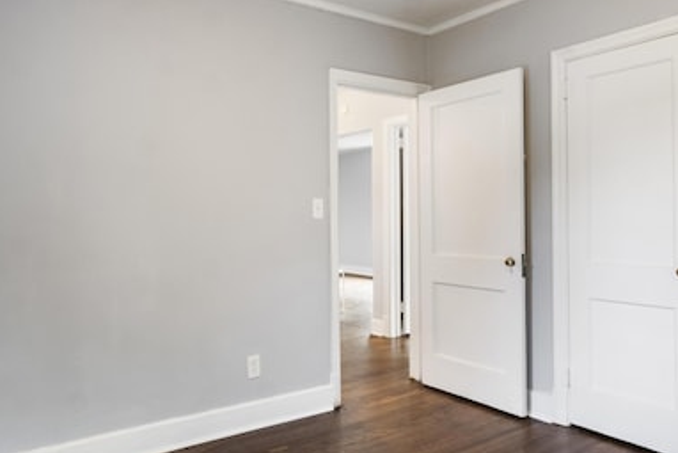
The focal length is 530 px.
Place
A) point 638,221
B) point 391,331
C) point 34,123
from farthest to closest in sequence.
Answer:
point 391,331
point 638,221
point 34,123

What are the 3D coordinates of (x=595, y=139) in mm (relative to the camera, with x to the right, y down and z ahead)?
(1406, -487, 3136)

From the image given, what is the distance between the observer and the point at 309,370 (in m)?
3.33

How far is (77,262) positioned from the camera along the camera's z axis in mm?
2408

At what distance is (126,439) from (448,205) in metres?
2.48

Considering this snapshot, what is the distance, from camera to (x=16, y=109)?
224 cm

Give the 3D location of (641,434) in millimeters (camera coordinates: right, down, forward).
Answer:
(1563, 1090, 3000)

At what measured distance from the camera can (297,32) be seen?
3259 mm

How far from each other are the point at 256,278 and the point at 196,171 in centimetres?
72

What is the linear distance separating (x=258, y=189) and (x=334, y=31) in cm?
121

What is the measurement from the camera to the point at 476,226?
11.7ft

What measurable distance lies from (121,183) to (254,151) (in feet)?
2.69

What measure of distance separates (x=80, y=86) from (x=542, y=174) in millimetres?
2682

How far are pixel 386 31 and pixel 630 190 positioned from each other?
1.85 metres

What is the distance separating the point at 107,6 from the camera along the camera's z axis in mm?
2502

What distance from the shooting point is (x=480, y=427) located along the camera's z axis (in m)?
3.22

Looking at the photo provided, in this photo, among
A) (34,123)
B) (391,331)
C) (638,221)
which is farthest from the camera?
(391,331)

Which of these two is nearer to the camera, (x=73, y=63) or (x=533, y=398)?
(x=73, y=63)

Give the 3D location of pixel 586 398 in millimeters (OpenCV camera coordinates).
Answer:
(1388, 983, 3218)

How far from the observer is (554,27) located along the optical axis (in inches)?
129

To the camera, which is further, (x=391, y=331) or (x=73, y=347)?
(x=391, y=331)

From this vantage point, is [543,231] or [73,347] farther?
[543,231]

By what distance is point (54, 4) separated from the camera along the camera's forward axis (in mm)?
2339
